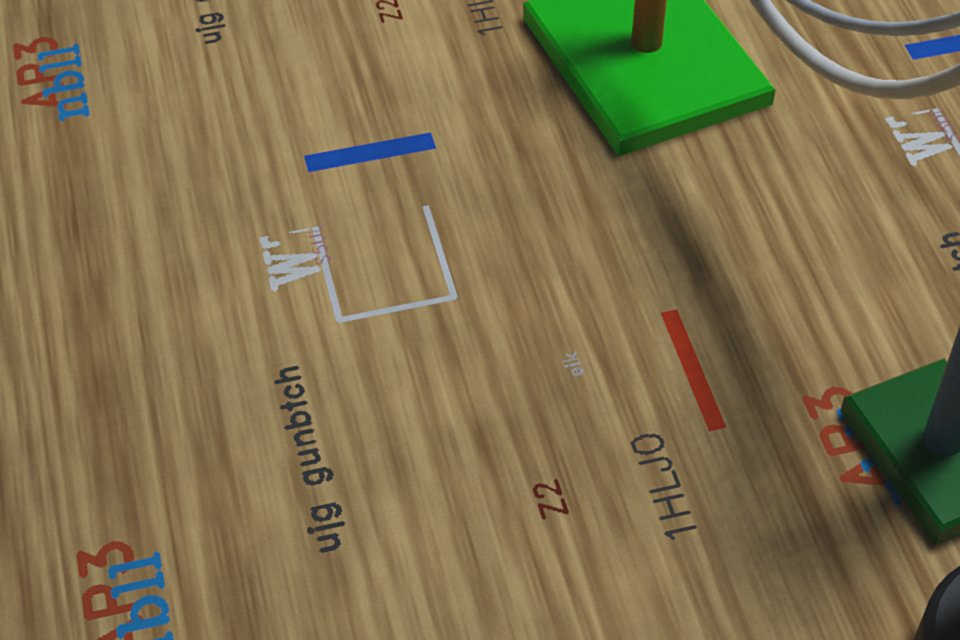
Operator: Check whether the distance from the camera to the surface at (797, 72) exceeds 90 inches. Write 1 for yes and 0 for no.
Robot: 0
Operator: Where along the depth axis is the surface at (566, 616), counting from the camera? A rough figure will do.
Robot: 28 inches
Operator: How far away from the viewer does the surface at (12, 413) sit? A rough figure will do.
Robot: 31 inches
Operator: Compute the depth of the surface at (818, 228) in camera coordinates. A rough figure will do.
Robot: 34 inches
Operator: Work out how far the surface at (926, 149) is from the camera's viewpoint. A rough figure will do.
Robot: 35 inches
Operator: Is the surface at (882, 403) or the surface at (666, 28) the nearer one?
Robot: the surface at (882, 403)
